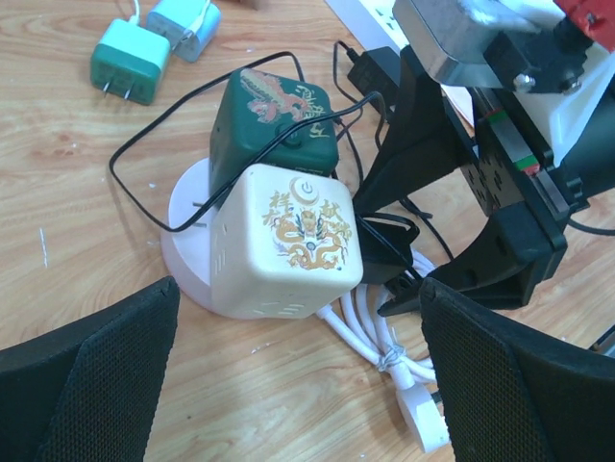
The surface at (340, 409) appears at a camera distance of 24.4 centimetres.
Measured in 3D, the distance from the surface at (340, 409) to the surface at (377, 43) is 34.9 centimetres.
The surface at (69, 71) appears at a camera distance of 27.1 centimetres.
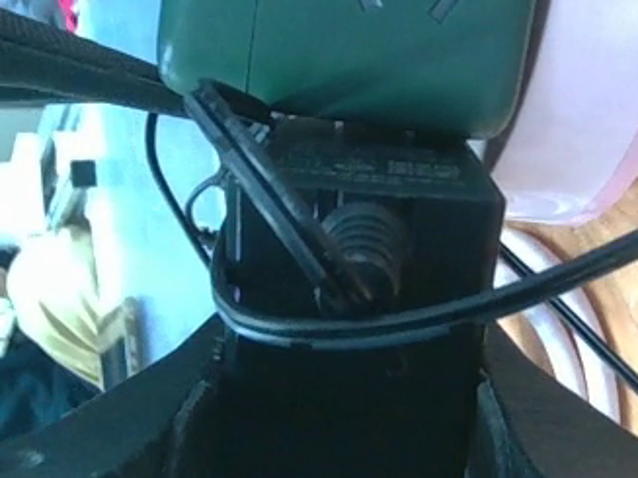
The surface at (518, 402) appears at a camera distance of 8.8 centimetres.
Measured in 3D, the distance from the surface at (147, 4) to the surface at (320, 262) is 57.3 centimetres.
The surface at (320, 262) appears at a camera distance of 9.6 centimetres.
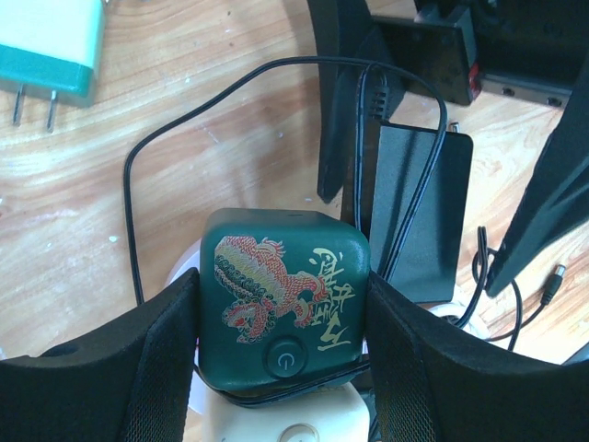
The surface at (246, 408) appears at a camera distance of 13.0 centimetres.
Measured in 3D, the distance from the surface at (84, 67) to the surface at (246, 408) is 14.9 centimetres.
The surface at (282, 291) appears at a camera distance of 12.5 centimetres.
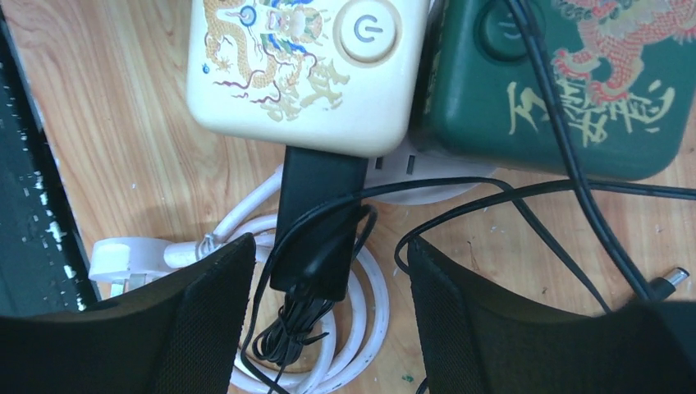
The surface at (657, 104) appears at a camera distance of 7.6 centimetres.
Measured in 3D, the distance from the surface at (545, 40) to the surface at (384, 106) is 3.7 centimetres.
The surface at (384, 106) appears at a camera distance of 8.2 centimetres.
